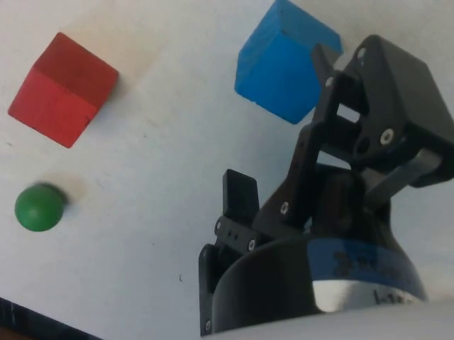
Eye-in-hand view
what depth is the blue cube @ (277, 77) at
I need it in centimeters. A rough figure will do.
26
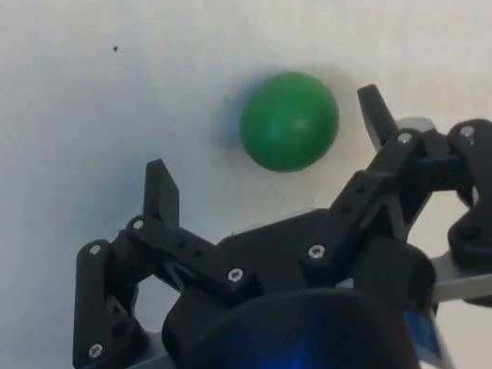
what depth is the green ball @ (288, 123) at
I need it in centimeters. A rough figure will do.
24
